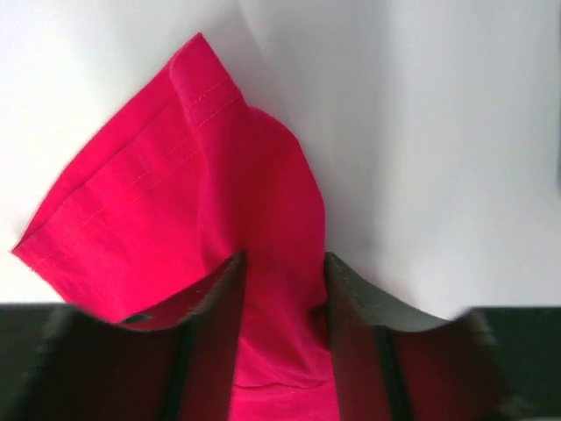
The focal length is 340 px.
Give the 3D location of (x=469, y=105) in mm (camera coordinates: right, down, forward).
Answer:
(70, -36, 126)

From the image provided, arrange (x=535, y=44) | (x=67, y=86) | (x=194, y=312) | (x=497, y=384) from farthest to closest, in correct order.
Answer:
(x=67, y=86) → (x=535, y=44) → (x=194, y=312) → (x=497, y=384)

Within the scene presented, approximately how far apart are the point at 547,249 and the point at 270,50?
0.141 m

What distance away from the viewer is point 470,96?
0.125 meters

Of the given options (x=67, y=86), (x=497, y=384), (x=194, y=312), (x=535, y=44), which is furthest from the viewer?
(x=67, y=86)

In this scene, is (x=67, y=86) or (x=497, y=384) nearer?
(x=497, y=384)

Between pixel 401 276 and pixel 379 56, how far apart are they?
0.099 metres

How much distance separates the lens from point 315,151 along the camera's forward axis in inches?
5.84

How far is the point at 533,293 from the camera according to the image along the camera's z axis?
0.149m

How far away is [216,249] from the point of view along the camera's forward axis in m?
0.155

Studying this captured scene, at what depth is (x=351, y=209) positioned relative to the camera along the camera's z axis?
15.4cm

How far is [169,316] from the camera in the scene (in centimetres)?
7.1

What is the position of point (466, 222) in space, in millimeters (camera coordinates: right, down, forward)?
(79, 8, 144)

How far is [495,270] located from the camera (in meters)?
0.149

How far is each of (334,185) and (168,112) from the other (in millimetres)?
80

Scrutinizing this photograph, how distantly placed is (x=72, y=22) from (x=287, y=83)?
0.097 m

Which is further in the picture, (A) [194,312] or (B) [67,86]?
(B) [67,86]

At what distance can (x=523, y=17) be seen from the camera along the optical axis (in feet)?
0.361

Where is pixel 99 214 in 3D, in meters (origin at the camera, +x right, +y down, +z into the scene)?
(-0.096, 0.006, 0.179)

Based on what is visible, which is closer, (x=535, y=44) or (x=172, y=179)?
(x=535, y=44)

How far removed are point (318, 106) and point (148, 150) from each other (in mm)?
81

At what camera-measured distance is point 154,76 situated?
14.7 cm

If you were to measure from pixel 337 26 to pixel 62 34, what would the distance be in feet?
0.393
